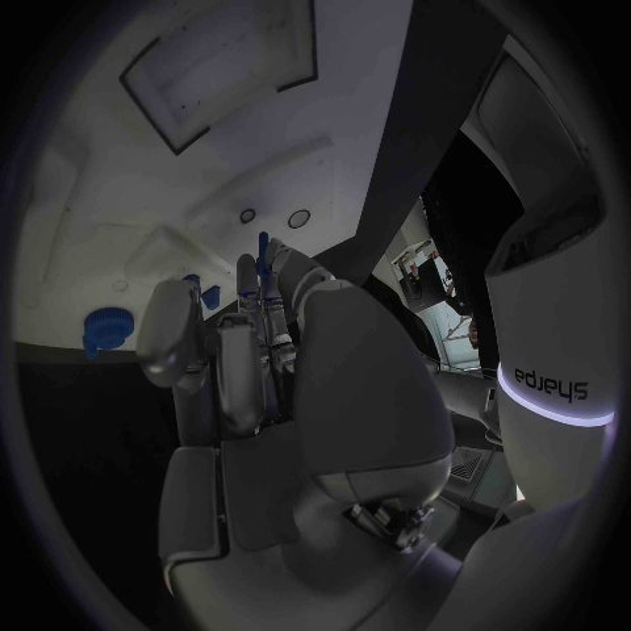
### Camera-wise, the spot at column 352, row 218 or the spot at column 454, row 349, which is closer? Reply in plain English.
I'd say the spot at column 352, row 218.

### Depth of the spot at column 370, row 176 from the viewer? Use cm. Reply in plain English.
It's 15.4 cm away.

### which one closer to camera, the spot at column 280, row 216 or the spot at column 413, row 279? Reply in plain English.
the spot at column 280, row 216

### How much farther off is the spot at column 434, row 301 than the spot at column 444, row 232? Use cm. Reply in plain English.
50.6 cm more distance.

